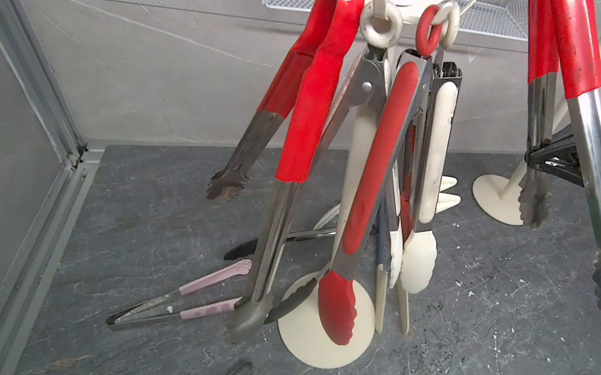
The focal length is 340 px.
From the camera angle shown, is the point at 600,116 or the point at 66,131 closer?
the point at 600,116

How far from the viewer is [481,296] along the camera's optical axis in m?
0.507

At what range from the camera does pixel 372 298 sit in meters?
0.503

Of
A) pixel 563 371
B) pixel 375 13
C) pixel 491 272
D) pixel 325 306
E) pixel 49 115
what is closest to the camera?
pixel 375 13

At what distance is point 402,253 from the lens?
1.007 feet

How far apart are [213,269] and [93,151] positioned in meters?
0.354

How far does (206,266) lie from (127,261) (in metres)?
0.106

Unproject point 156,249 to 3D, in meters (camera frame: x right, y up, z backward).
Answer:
(-0.207, -0.090, -0.559)

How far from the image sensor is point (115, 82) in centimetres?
68.1

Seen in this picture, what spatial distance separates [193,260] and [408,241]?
13.86 inches

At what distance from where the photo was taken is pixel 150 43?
639mm

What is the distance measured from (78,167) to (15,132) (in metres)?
0.100

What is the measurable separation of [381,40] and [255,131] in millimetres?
136

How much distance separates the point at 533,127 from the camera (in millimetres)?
281

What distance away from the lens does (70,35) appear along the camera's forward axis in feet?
2.073

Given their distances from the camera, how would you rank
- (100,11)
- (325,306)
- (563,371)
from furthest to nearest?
(100,11) → (563,371) → (325,306)

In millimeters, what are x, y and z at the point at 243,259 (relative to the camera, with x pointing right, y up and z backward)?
(-82, -106, -552)

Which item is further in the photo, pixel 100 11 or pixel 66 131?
pixel 66 131

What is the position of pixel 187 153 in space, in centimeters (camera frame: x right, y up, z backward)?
(-20.5, 5.7, -71.5)

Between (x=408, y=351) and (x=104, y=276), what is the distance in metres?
0.433

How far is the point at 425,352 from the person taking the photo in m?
0.446

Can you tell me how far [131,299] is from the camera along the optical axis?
1.651ft

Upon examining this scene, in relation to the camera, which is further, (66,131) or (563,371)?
(66,131)
